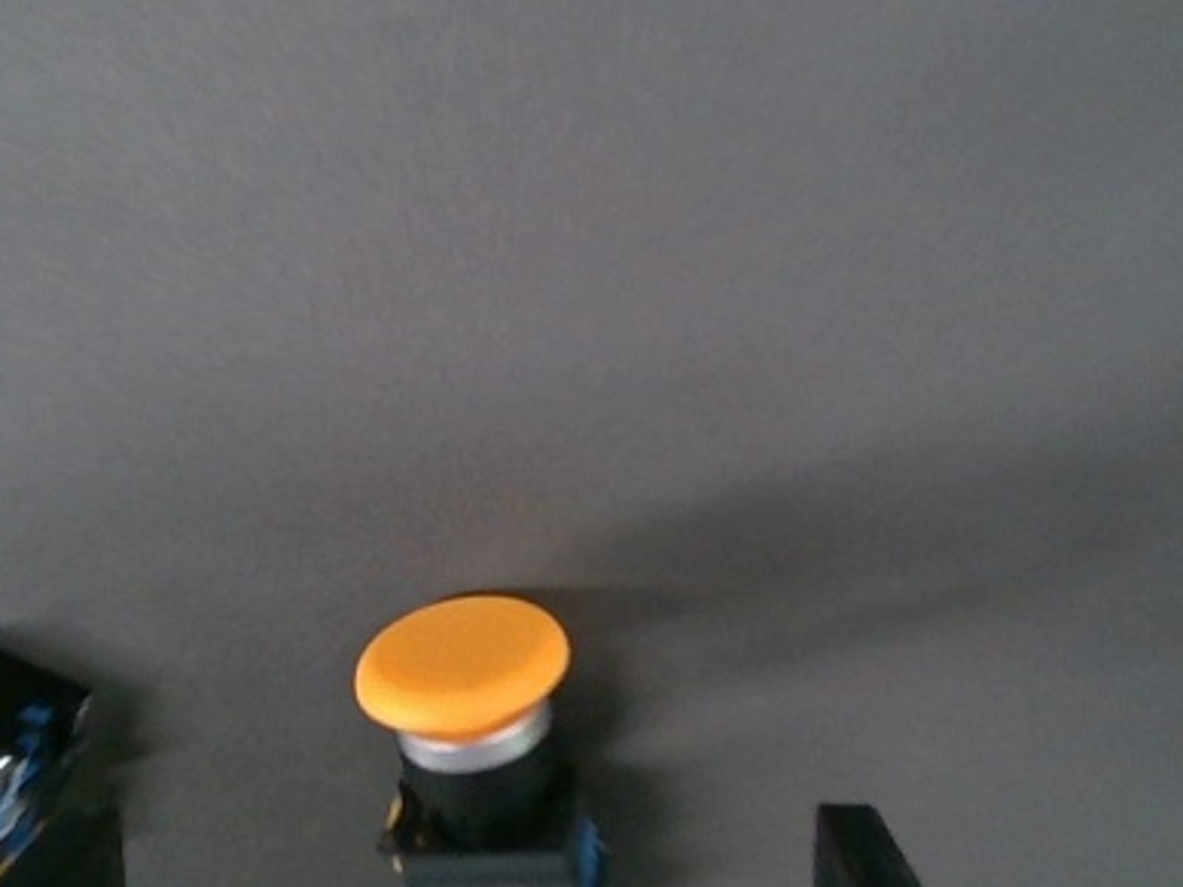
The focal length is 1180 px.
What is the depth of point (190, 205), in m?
0.214
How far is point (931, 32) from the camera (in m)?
0.190
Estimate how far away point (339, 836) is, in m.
0.254
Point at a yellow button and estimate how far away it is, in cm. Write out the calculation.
Location: (458, 669)
Edges: (366, 715), (554, 621)
Size in the image = sqrt((554 - 366)^2 + (715 - 621)^2) = 210 px
Real size: about 3.7 cm
Depth = focal length * real size / size in the image = 1180 * 3.7 / 210 = 20.8 cm
